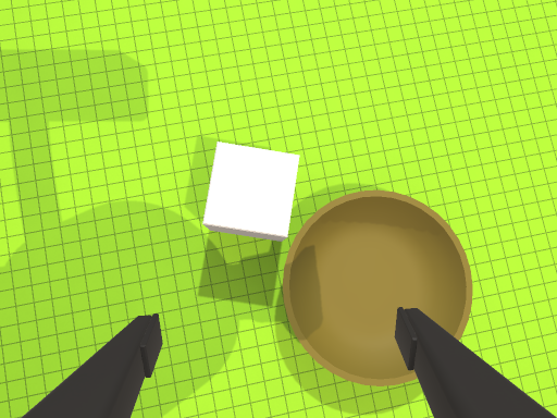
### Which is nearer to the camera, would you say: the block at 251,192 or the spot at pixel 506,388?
the spot at pixel 506,388

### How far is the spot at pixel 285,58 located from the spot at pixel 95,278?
14.7 cm

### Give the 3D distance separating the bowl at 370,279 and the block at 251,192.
7.6 cm

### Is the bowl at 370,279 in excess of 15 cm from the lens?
yes

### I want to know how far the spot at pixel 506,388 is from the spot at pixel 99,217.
18.2 cm

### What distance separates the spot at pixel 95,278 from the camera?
20.5 cm

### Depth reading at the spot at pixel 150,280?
20.6 cm

